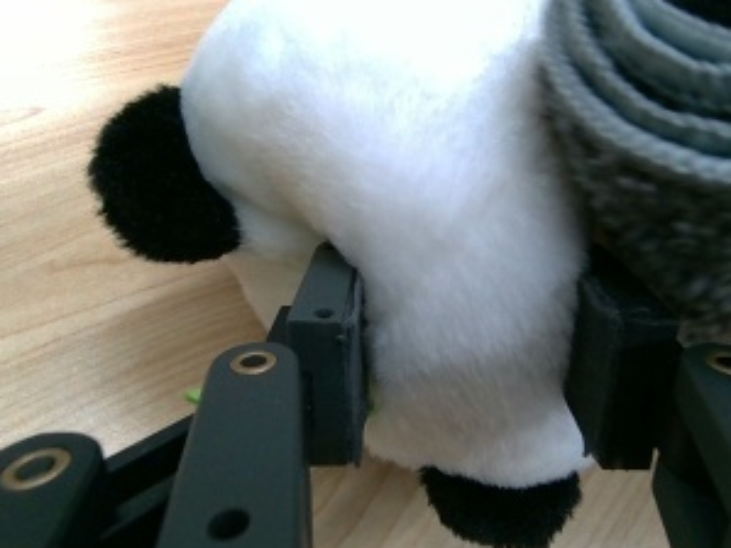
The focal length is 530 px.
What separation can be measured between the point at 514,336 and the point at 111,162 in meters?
0.083

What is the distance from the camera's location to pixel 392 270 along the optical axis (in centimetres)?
8.7

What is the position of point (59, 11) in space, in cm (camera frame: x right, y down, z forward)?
(-11.5, -10.0, 20.8)

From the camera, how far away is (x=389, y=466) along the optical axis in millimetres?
155

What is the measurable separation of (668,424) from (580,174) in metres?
0.044

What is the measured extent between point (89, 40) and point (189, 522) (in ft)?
0.683

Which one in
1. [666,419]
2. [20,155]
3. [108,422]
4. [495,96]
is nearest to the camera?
[666,419]

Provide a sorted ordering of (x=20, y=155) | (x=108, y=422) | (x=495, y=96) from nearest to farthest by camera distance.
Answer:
1. (x=495, y=96)
2. (x=108, y=422)
3. (x=20, y=155)

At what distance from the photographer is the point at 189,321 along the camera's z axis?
0.159 metres

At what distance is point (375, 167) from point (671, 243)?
1.97 inches

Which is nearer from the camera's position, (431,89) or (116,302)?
(431,89)

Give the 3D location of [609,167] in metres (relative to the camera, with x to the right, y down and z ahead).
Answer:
(0.040, -0.018, 0.084)

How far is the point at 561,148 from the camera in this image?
0.307ft

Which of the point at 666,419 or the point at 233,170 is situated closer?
the point at 666,419

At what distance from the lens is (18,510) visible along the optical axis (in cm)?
5.5

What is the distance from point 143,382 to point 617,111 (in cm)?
13.0

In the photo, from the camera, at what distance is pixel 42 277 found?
0.501 feet

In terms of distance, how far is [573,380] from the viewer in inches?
3.33

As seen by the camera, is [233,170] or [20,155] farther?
[20,155]

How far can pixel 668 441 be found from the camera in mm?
70

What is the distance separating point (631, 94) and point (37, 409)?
147 mm

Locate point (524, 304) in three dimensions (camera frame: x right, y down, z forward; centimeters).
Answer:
(2.6, 0.5, 8.3)

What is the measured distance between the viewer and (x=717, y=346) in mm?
70
